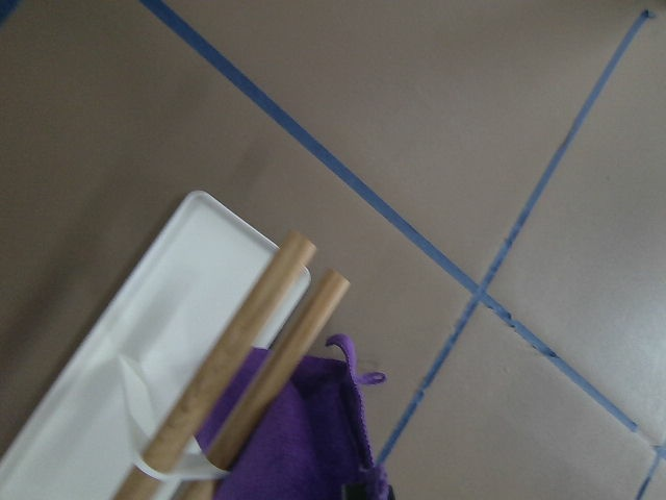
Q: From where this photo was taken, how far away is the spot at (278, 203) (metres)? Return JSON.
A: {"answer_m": 0.359}
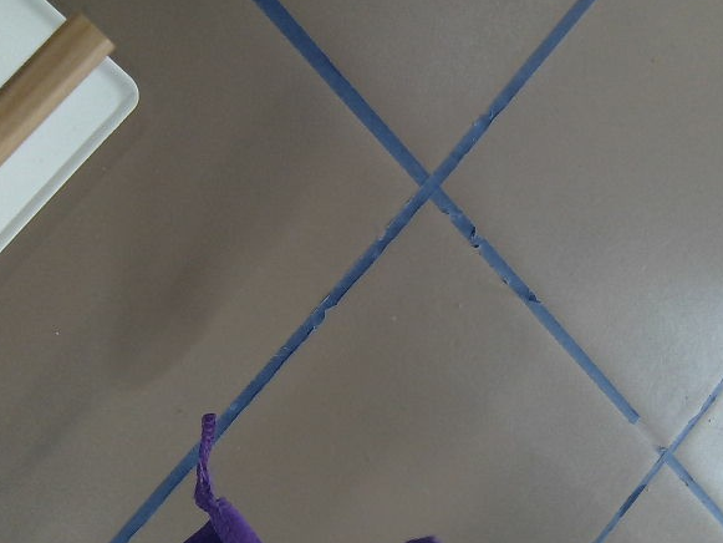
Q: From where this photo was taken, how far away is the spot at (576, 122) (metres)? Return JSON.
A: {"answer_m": 0.407}
